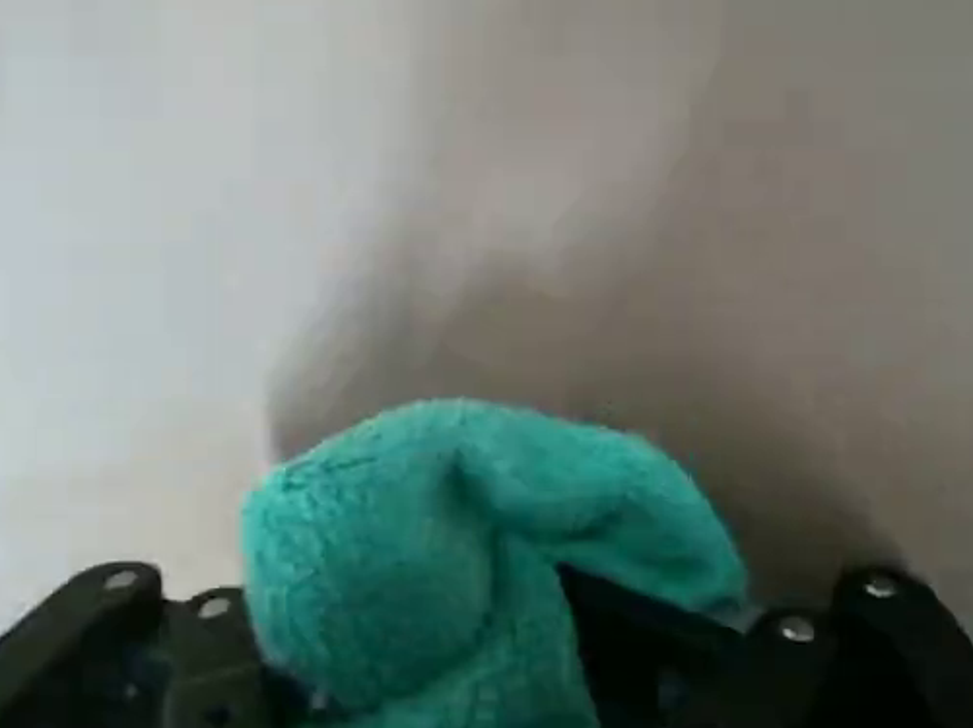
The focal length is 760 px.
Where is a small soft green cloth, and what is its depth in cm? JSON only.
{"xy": [402, 546], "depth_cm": 10.0}
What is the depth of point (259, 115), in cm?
12.1
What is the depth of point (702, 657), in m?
0.100
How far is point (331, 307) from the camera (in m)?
0.133
